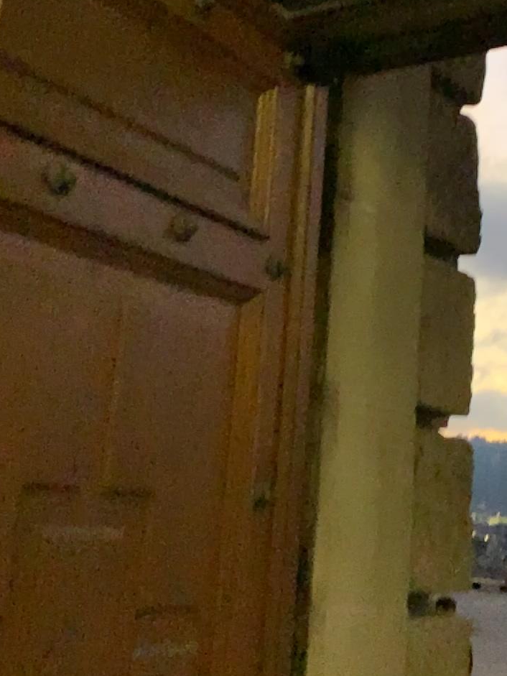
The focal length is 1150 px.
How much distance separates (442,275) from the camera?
3.33 m

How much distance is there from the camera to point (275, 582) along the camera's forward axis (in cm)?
263

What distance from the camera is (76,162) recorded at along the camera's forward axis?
209 centimetres

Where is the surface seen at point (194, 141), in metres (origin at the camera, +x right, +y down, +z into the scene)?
(-0.12, -0.41, 2.40)

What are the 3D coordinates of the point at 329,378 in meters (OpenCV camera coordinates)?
(0.19, 0.10, 2.83)

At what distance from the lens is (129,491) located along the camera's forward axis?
223 cm

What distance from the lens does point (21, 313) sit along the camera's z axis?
1.98 meters

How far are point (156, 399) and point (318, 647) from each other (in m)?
0.83

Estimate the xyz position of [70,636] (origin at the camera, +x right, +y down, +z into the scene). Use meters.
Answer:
(-0.32, 0.52, 2.09)

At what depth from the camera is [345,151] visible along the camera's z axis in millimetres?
2925

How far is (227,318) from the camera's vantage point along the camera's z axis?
250cm

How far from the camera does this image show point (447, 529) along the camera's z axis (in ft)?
10.9

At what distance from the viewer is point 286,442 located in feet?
8.78
